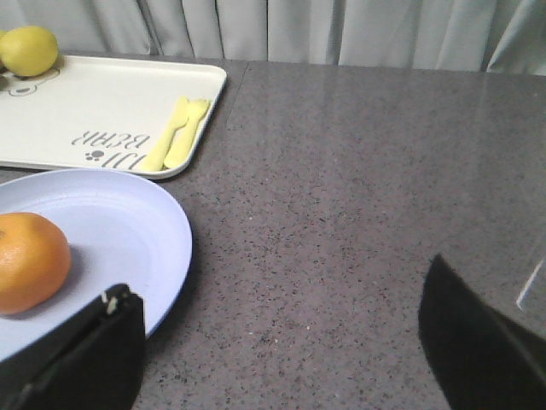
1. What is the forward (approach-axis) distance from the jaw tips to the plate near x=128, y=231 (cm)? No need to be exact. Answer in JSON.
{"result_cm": 24}
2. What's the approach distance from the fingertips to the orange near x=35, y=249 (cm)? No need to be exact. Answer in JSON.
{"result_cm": 17}
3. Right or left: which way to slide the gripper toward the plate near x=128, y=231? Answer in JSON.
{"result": "left"}
